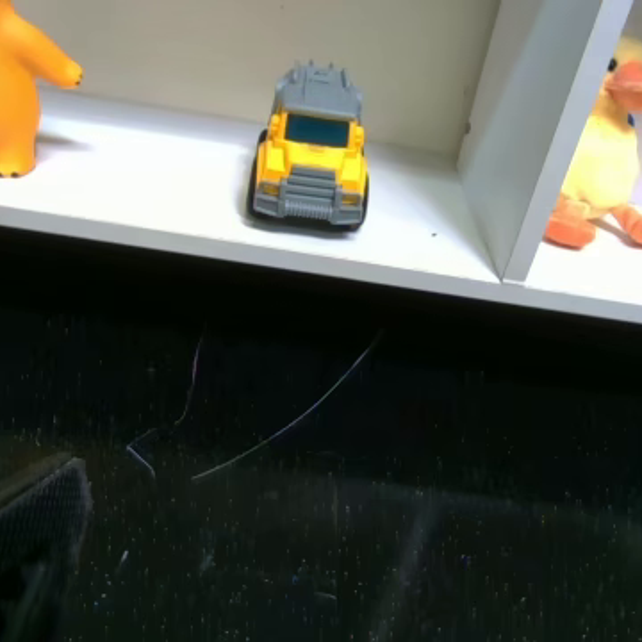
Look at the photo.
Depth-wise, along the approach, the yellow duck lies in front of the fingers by 0.305 m.
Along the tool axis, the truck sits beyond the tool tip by 0.227 m.
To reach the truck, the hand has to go left.
